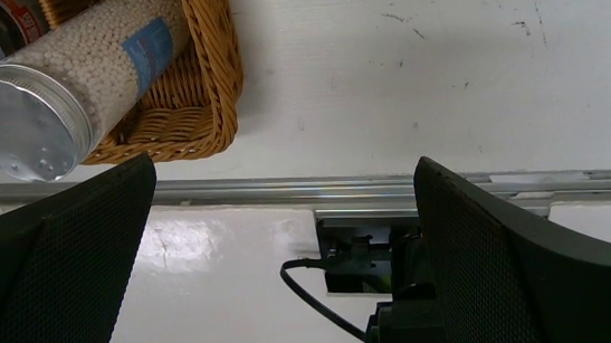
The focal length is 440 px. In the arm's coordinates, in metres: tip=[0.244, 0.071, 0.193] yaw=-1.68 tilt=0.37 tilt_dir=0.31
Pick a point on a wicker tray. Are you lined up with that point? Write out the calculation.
Wicker tray: at (183, 118)
Spot straight below the gripper: (336, 2)
Offset right in the image ≈ -0.114 m
Offset up in the image ≈ -0.090 m
Image right, in the arm's axes = (cos(yaw), sin(yaw)) = (cos(-1.68), sin(-1.68)) = (-0.109, -0.994)
Image up, in the arm's axes = (-sin(yaw), cos(yaw)) = (0.994, -0.109)
Move = offset right × image right + offset up × image up = -0.114 × (-0.109, -0.994) + (-0.090) × (0.994, -0.109) = (-0.077, 0.123) m
Target = tip + move = (0.244, 0.071) + (-0.077, 0.123) = (0.167, 0.194) m
Distance to move = √((-0.077)² + 0.123²) = 0.145 m
Lined up (within 0.02 m)? 0.145 ≥ 0.02, so no
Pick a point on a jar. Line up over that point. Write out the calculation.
Jar: at (39, 111)
Spot straight below the gripper: (336, 2)
Offset right in the image ≈ -0.112 m
Offset up in the image ≈ -0.004 m
Image right, in the arm's axes = (cos(yaw), sin(yaw)) = (cos(-1.68), sin(-1.68)) = (-0.109, -0.994)
Image up, in the arm's axes = (-sin(yaw), cos(yaw)) = (0.994, -0.109)
Move = offset right × image right + offset up × image up = -0.112 × (-0.109, -0.994) + (-0.004) × (0.994, -0.109) = (0.008, 0.112) m
Target = tip + move = (0.244, 0.071) + (0.008, 0.112) = (0.252, 0.183) m
Distance to move = √(0.008² + 0.112²) = 0.112 m
Already lined up (within 0.02 m)? 0.112 ≥ 0.02, so no
